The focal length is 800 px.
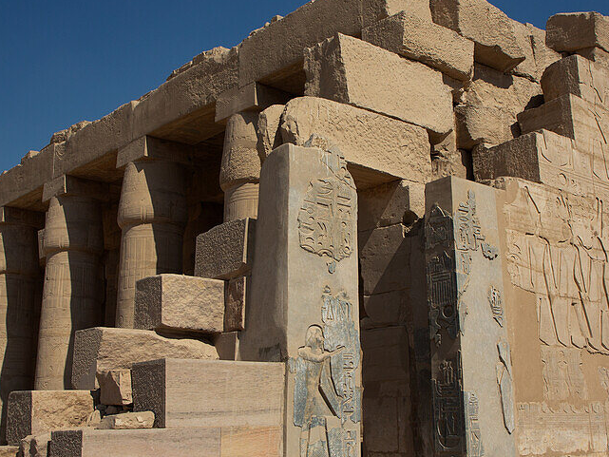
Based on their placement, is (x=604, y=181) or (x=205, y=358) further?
(x=604, y=181)

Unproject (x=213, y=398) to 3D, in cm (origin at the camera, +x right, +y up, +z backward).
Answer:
(-52, -97, -464)

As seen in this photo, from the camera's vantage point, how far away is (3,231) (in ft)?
42.6

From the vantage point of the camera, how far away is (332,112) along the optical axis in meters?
6.35

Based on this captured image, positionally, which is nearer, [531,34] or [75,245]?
[531,34]

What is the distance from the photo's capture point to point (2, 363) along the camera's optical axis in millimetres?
12233

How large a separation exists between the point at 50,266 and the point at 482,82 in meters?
6.46

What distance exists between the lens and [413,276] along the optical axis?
6.44 meters

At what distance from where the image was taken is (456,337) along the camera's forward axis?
19.2 ft

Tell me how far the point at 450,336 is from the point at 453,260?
1.85 feet

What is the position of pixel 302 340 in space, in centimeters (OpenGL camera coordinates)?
(-1, -70, -504)

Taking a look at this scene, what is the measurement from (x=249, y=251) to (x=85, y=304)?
6.14 meters

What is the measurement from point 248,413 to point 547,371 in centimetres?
302

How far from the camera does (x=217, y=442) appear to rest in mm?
4583

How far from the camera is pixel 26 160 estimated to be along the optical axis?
12.6 metres

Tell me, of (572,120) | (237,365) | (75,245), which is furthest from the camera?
(75,245)

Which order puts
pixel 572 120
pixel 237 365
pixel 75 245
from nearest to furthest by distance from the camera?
pixel 237 365, pixel 572 120, pixel 75 245

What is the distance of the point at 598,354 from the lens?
7.16 meters

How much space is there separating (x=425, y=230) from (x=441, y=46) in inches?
81.2

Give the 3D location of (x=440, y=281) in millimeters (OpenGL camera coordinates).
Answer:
(1034, -404, -6080)

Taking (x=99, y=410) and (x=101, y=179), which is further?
(x=101, y=179)

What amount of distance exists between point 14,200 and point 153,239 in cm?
400

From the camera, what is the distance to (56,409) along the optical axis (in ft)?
17.3
